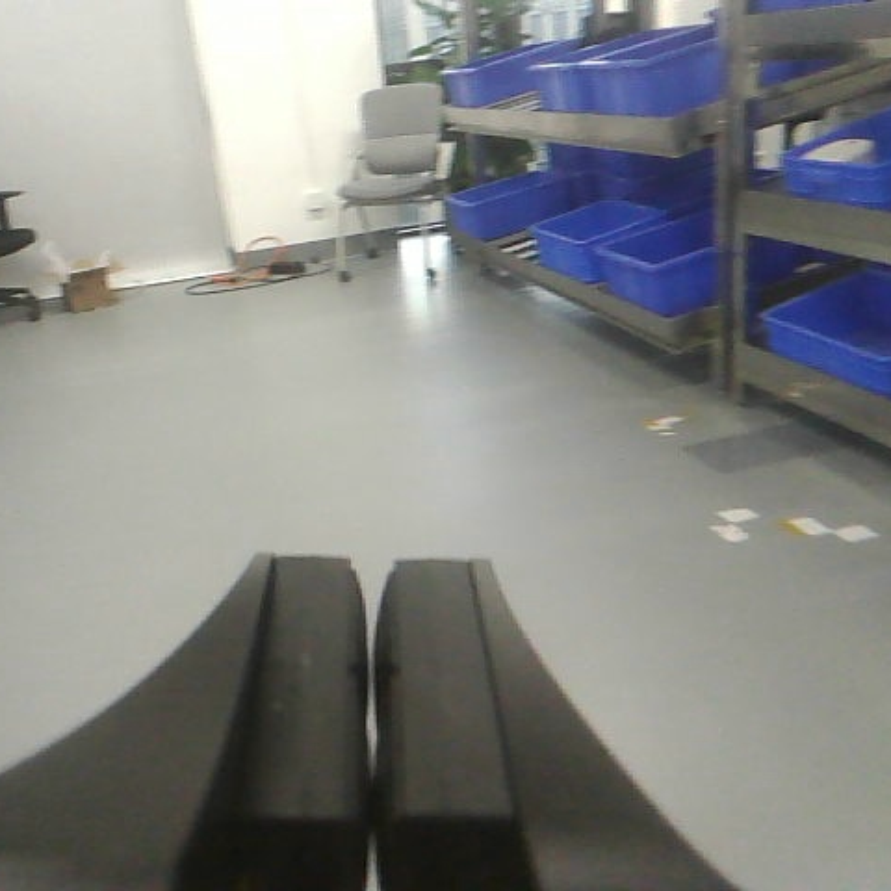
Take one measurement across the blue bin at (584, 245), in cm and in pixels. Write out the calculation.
Actual span: about 43.1 cm
Edges: (540, 262), (660, 218)
Span in the image = sqrt((660 - 540)^2 + (262 - 218)^2) = 128 px
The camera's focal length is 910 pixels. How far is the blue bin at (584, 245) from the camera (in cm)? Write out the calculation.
Depth = focal length * actual span / span in the image = 910 * 43.1 / 128 = 306.4 cm
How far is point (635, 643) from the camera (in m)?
1.566
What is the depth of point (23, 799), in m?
0.068
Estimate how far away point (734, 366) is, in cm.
251.3
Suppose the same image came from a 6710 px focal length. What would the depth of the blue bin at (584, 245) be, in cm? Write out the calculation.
Depth = focal length * actual span / span in the image = 6710 * 43.1 / 128 = 2259.4 cm
